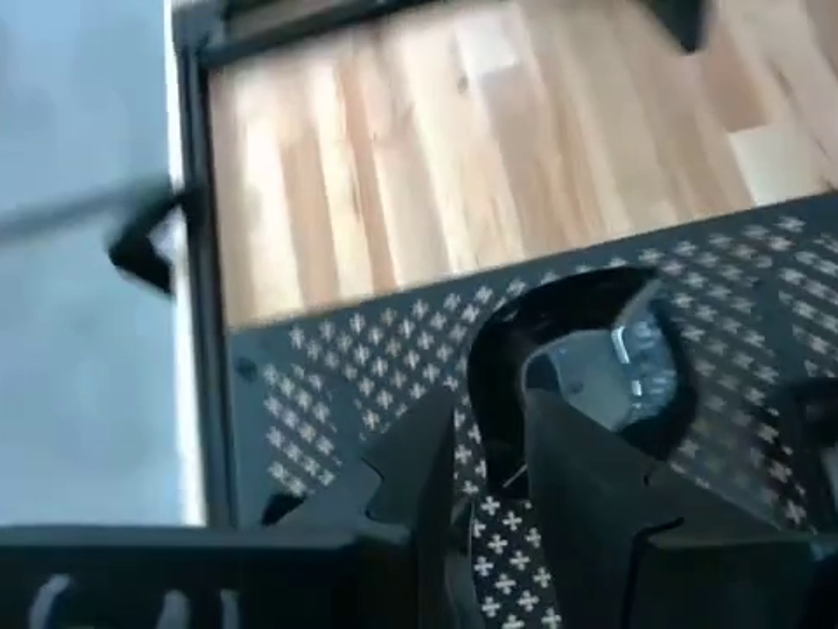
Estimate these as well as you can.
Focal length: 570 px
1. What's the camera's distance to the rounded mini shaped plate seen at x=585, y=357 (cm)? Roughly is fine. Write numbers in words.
twenty-four centimetres
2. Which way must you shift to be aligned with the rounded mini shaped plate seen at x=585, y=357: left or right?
right
